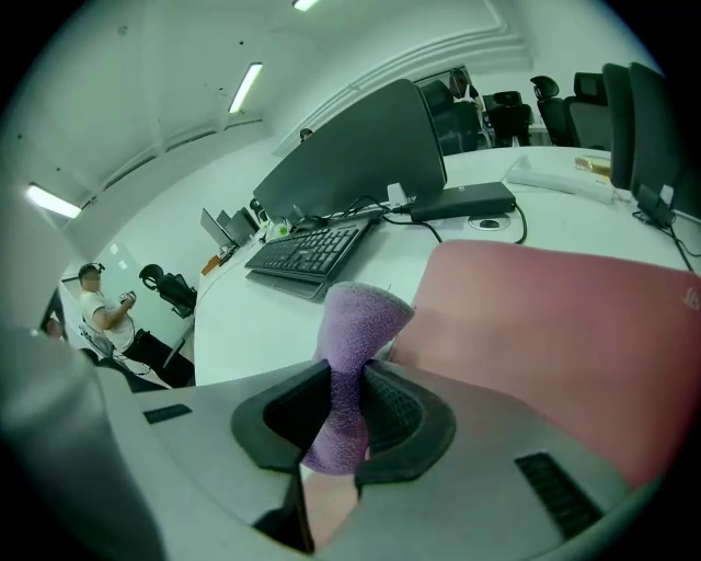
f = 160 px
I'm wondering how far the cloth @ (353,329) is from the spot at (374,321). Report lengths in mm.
13
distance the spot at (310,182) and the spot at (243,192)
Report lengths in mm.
3855
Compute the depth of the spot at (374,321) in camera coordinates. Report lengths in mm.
97
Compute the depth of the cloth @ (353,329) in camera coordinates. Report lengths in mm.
96
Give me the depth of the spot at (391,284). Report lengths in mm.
210
